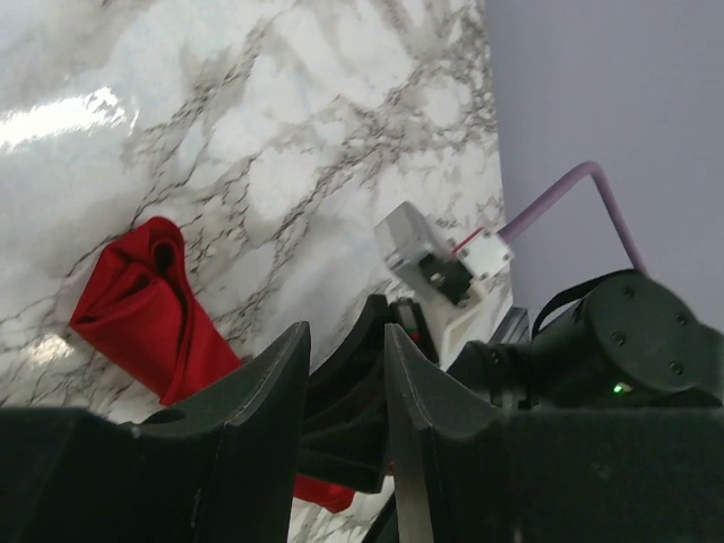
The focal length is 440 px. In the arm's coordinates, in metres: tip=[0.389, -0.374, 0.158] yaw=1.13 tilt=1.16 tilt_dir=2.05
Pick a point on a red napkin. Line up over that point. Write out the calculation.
Red napkin: pixel (139, 313)
Spot straight below the gripper: (173, 309)
Gap right in the image ≈ -0.017 m
Gap up in the image ≈ 0.000 m
Image right, in the arm's axes = (cos(yaw), sin(yaw)) = (cos(1.13), sin(1.13)) = (0.427, 0.904)
Image up, in the arm's axes = (-sin(yaw), cos(yaw)) = (-0.904, 0.427)
Move = gap right × image right + gap up × image up = -0.017 × (0.427, 0.904) + 0.000 × (-0.904, 0.427) = (-0.007, -0.015) m
Target = tip + move = (0.389, -0.374) + (-0.007, -0.015) = (0.382, -0.389) m
Distance to move = √((-0.007)² + (-0.015)²) = 0.017 m
Lined up to begin with (within 0.02 m)? 0.017 < 0.02, so yes
